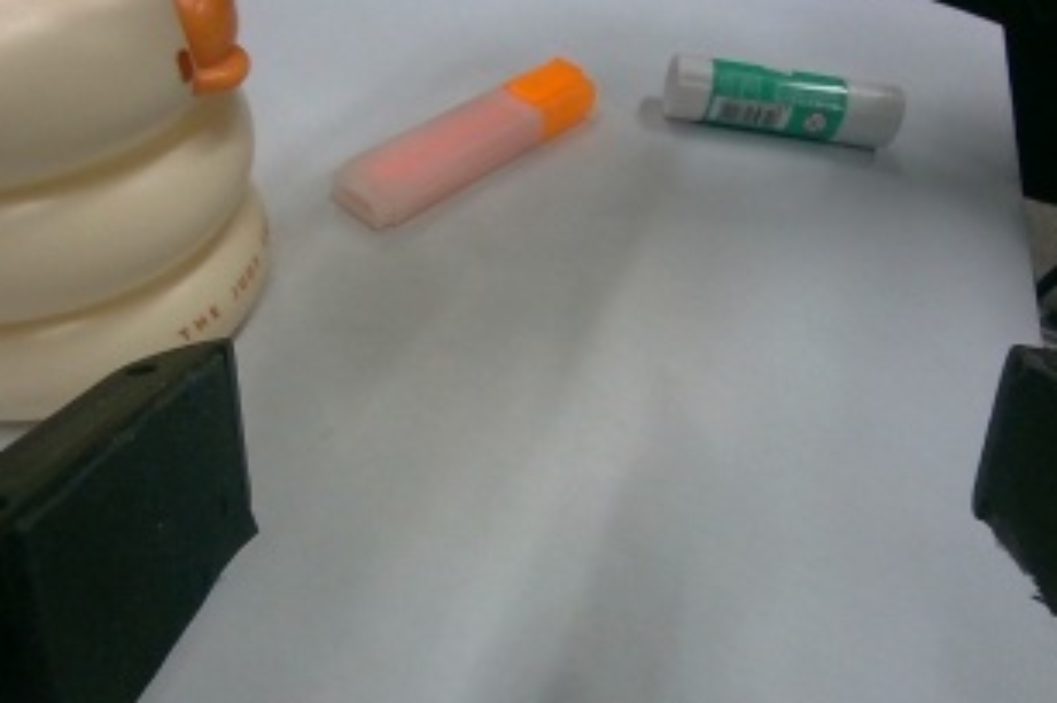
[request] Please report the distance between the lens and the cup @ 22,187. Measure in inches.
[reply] roughly 5.3in
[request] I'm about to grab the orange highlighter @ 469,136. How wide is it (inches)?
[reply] roughly 1.1in
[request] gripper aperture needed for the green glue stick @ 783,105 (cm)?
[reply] roughly 2.6cm
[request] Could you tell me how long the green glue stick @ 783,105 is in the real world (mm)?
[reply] roughly 100mm
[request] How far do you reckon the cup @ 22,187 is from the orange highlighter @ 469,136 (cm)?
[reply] roughly 15.1cm
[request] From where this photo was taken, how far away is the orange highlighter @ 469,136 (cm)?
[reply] roughly 26.1cm
